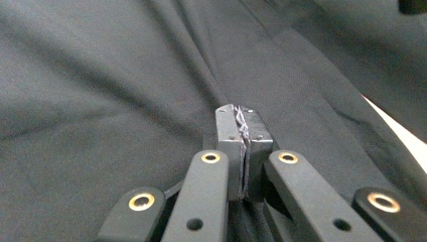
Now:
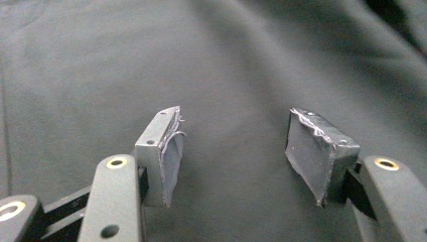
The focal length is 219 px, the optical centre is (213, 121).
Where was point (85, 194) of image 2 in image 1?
on the gripper
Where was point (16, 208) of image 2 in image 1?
on the gripper
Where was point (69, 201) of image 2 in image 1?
on the gripper
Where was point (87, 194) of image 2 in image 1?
on the gripper
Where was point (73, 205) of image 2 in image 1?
on the gripper
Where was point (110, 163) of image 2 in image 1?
on the gripper
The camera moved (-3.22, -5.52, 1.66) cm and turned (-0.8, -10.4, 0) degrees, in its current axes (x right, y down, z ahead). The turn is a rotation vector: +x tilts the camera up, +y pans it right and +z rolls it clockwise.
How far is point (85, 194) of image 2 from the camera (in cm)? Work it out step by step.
In image 1: it moves with the camera, so can't triangulate
Depth: about 6.7 cm
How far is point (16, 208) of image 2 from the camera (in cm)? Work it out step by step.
In image 1: it moves with the camera, so can't triangulate
Depth: about 5.6 cm
